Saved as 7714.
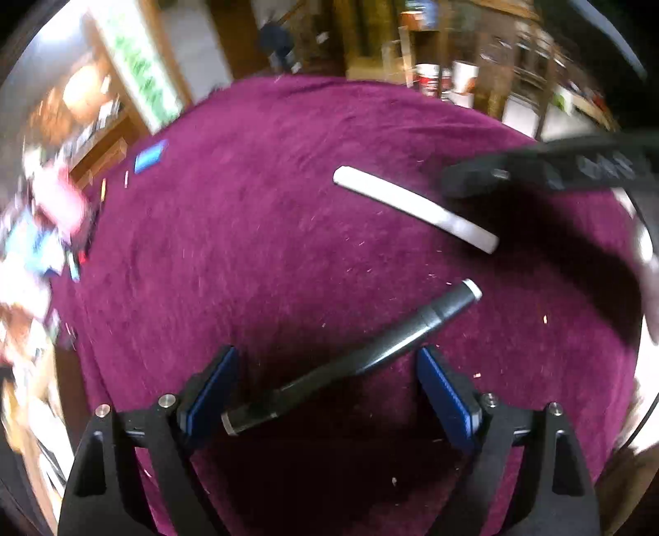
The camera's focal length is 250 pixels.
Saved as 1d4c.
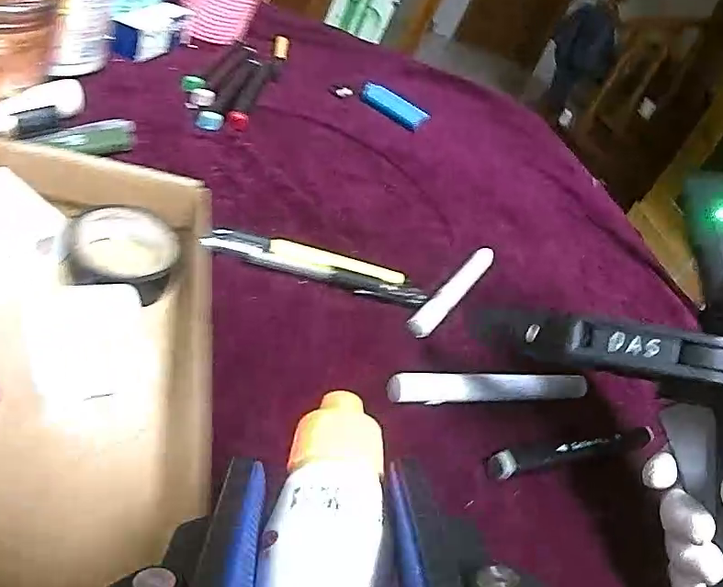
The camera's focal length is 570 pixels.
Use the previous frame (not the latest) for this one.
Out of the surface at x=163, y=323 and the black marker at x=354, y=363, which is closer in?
The black marker at x=354, y=363 is closer.
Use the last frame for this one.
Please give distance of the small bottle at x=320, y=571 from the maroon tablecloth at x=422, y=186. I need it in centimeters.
It comes to 41.7cm.
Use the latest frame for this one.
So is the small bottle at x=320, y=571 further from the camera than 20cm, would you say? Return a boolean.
False
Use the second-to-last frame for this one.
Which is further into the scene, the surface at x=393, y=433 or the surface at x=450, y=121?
The surface at x=450, y=121 sits farther back.
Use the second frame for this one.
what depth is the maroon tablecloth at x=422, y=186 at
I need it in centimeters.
Roughly 47.7cm.
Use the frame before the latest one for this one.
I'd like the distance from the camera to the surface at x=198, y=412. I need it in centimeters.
6.7cm from the camera.
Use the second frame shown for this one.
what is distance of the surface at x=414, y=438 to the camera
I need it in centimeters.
The depth is 26.8cm.
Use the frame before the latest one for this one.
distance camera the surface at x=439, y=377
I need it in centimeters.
8.5cm.
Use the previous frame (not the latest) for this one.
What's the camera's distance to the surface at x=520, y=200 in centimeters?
Somewhere near 15.2cm.
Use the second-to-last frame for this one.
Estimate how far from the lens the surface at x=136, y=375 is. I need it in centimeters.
Looks like 13.4cm.
